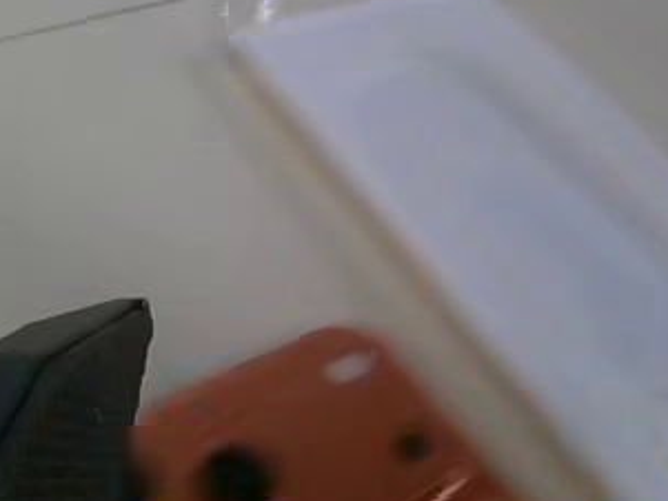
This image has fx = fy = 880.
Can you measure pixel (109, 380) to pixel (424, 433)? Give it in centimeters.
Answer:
8.6 centimeters
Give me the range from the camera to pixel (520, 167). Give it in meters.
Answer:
0.227 meters
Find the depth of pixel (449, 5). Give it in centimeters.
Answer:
27.0 centimeters
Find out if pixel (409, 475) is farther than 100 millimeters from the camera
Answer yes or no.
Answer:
yes
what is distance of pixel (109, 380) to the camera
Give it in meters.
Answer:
0.093 meters
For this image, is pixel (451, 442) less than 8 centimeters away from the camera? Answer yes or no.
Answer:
no
